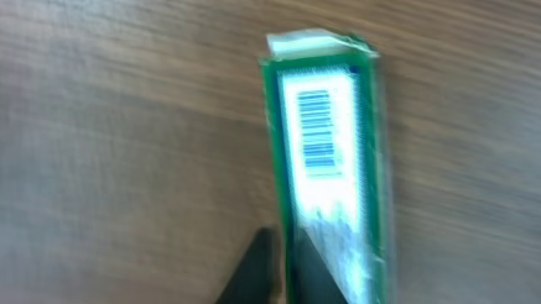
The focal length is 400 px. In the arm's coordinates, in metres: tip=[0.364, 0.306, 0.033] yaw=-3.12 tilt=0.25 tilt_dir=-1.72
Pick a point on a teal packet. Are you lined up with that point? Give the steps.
Teal packet: at (323, 85)
Going straight down, the gripper lands at: (277, 179)
Offset right in the image ≈ 0.010 m
Offset up in the image ≈ 0.037 m
Image right, in the arm's axes = (cos(yaw), sin(yaw)) = (cos(-3.12), sin(-3.12)) = (-1.000, -0.022)
Image up, in the arm's axes = (-sin(yaw), cos(yaw)) = (0.022, -1.000)
Move = offset right · image right + offset up · image up = 0.010 · (-1.000, -0.022) + 0.037 · (0.022, -1.000) = (-0.009, -0.037) m
New position = tip + move = (0.364, 0.306) + (-0.009, -0.037) = (0.355, 0.269) m
Distance to move = √((-0.009)² + (-0.037)²) = 0.038 m
Lined up (within 0.02 m)? 0.038 ≥ 0.02, so no
